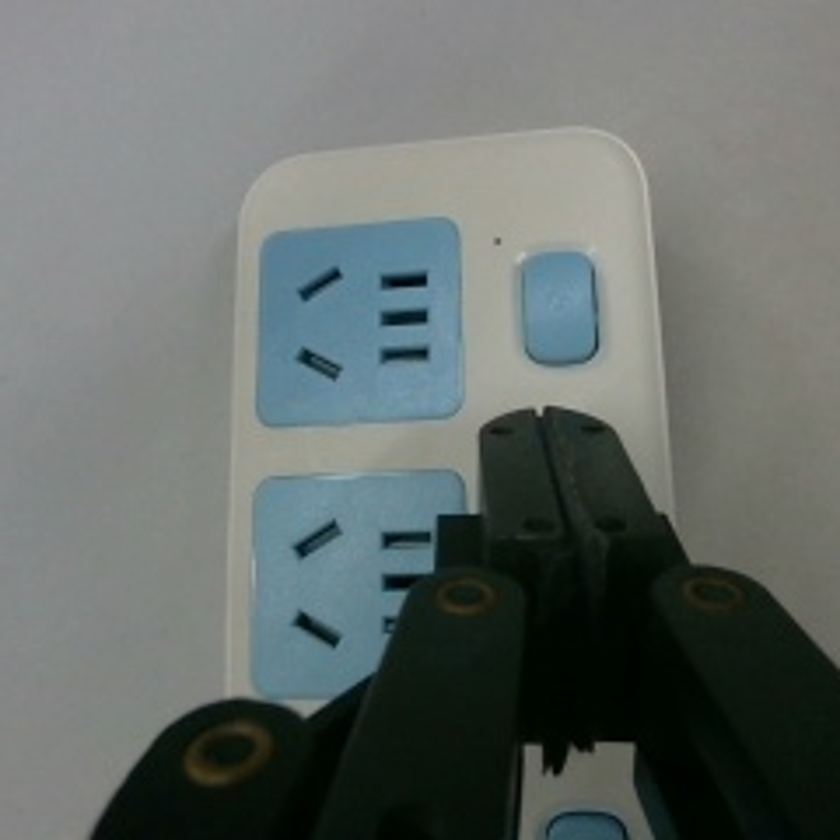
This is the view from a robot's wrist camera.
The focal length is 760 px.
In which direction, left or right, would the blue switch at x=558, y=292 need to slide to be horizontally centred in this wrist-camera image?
left
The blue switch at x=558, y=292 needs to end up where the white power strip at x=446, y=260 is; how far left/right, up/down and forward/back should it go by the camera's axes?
left 0.018 m, up 0.006 m, forward 0.003 m
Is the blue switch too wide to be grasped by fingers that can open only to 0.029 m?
nope
